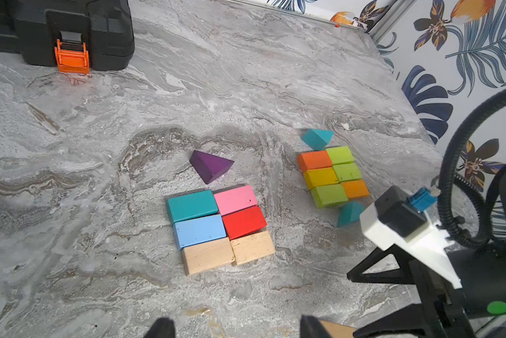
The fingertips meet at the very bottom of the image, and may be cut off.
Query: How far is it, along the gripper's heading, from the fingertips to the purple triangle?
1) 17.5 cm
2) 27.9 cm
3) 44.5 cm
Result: 2) 27.9 cm
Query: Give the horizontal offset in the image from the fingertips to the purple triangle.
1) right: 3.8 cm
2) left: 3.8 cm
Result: 2) left: 3.8 cm
